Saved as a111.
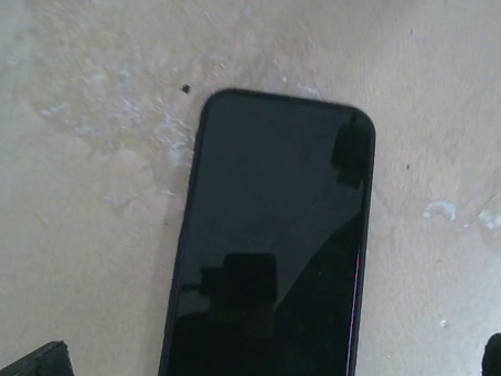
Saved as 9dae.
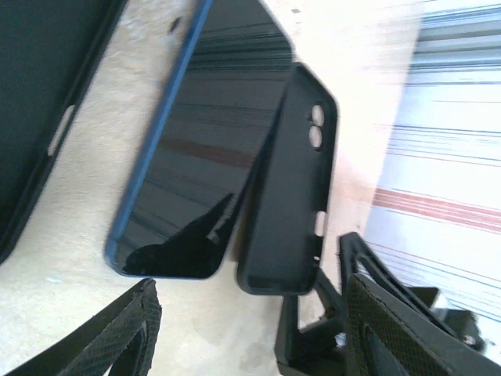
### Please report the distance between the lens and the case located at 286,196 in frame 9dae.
8.8 inches

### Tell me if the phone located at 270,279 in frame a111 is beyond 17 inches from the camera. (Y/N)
N

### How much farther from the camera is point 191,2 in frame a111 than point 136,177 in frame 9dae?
2.8 inches

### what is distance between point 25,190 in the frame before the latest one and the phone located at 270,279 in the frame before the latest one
4.2 inches

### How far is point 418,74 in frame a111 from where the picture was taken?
7.7 inches

